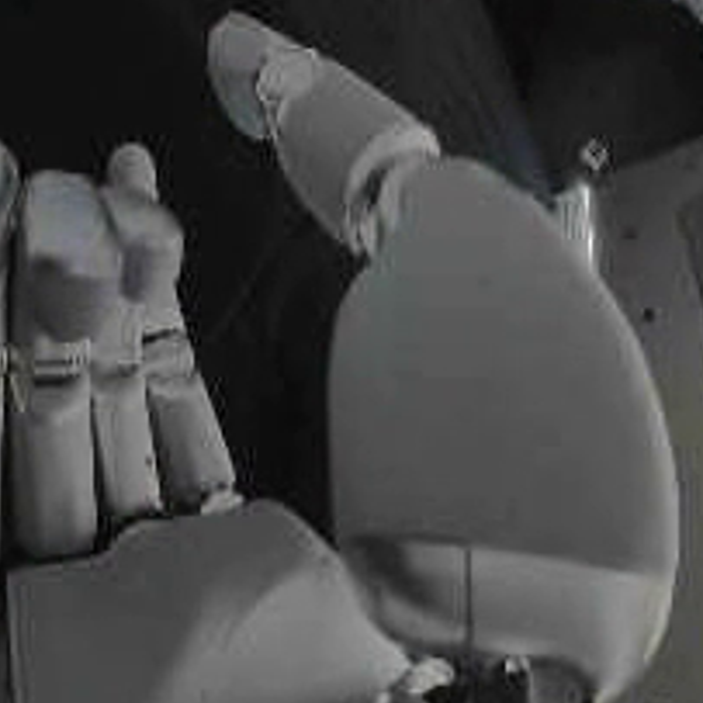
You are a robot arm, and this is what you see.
**Tell me which of the spot at x=226, y=303 and the spot at x=600, y=171 sits nearer to the lens.
[A] the spot at x=226, y=303
[B] the spot at x=600, y=171**
[A] the spot at x=226, y=303

**Find the distance between the spot at x=614, y=112 and the camera.
[A] 4.37 m
[B] 2.59 m**
[B] 2.59 m

**What's the z-distance of the spot at x=652, y=143 from the camera?
[A] 2.50 m
[B] 4.92 m**
[A] 2.50 m

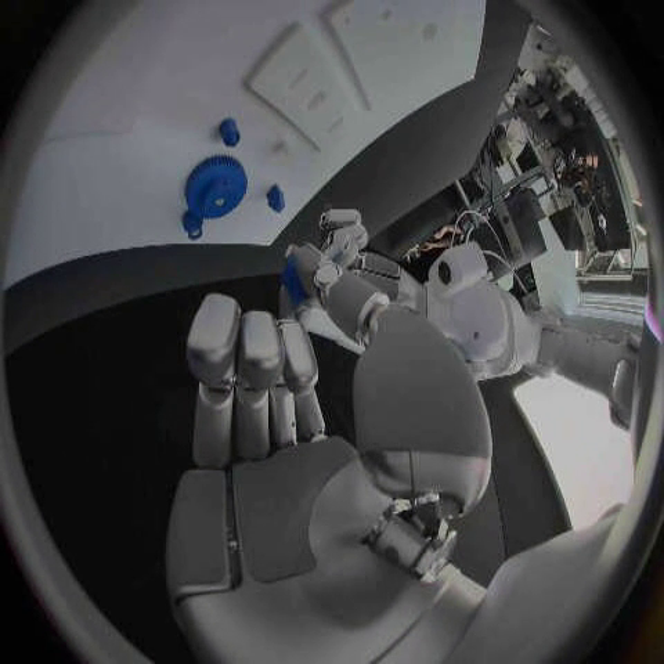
**Tell me which of the spot at x=285, y=194 and the spot at x=401, y=162 sits nearer to the lens.
[A] the spot at x=285, y=194
[B] the spot at x=401, y=162**
[A] the spot at x=285, y=194

**Find the distance between the spot at x=256, y=260 and the camera.
[A] 0.04 m
[B] 0.36 m
[C] 0.08 m
[D] 0.17 m**
[B] 0.36 m

**What's the z-distance of the spot at x=180, y=179 from the camera?
[A] 0.07 m
[B] 0.03 m
[C] 0.05 m
[D] 0.11 m**
[D] 0.11 m

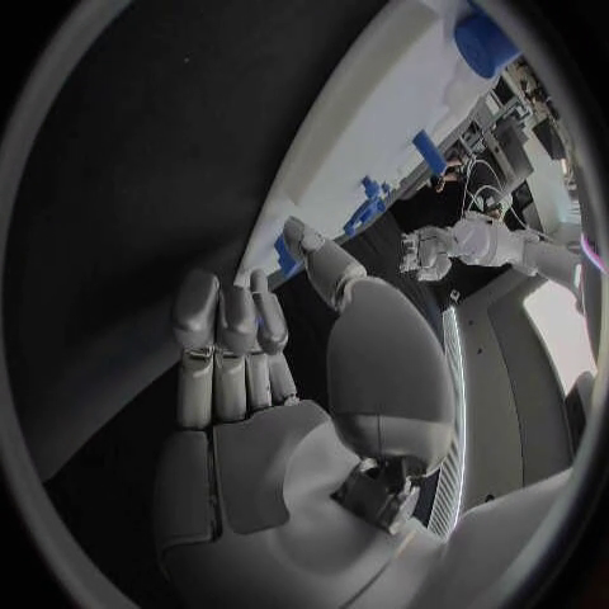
**Find the distance between the spot at x=348, y=165 and the camera.
[A] 0.15 m
[B] 0.09 m
[C] 0.05 m**
[B] 0.09 m

**What's the z-distance of the spot at x=215, y=215 from the camera?
[A] 0.08 m
[B] 0.05 m**
[A] 0.08 m

